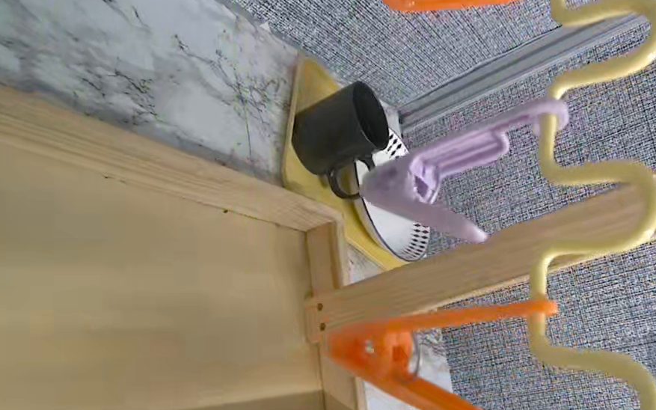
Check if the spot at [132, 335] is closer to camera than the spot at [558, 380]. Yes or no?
Yes

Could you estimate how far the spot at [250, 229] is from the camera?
53.5 centimeters

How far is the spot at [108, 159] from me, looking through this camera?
40.9 centimeters

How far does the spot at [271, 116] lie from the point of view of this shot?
62.5 centimeters

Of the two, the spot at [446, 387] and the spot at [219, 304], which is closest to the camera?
The spot at [219, 304]

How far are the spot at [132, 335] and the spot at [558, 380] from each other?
65.4 centimeters

